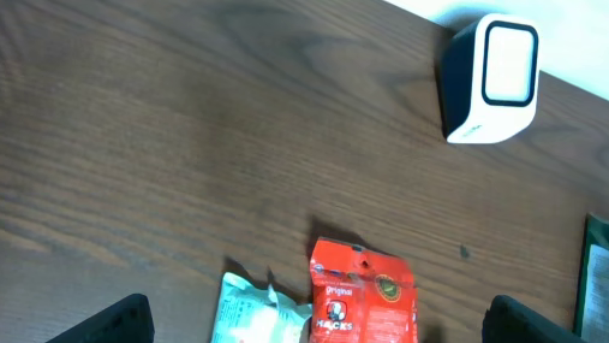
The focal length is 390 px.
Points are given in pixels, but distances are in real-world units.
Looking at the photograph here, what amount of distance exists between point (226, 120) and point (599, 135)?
0.514 meters

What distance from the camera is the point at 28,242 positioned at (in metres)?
0.303

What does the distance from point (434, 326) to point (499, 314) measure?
1.121ft

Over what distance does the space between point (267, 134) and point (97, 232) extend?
17.0 cm

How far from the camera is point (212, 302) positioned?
0.334 m

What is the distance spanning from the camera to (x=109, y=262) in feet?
1.040

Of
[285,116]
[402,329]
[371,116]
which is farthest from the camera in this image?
[371,116]

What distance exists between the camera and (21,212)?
12.05 inches

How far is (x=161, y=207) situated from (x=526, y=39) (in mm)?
398

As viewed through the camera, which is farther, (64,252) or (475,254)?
(475,254)

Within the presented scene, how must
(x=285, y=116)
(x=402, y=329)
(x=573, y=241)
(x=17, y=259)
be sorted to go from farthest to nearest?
(x=573, y=241) > (x=285, y=116) > (x=402, y=329) > (x=17, y=259)

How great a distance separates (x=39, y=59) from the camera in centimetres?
33.4

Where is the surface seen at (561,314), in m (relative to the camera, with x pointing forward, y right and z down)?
(0.446, 0.304, 0.169)

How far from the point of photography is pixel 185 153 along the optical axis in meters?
0.354

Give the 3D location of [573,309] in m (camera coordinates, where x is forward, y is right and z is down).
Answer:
(0.453, 0.324, 0.166)

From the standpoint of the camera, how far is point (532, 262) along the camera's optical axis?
1.470 ft

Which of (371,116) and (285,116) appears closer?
(285,116)

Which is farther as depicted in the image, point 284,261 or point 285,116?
point 285,116

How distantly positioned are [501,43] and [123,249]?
40.6cm

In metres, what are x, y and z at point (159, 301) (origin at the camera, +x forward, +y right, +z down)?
(0.321, -0.120, 0.107)

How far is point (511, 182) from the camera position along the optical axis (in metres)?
0.463

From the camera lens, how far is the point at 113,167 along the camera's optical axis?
333 mm
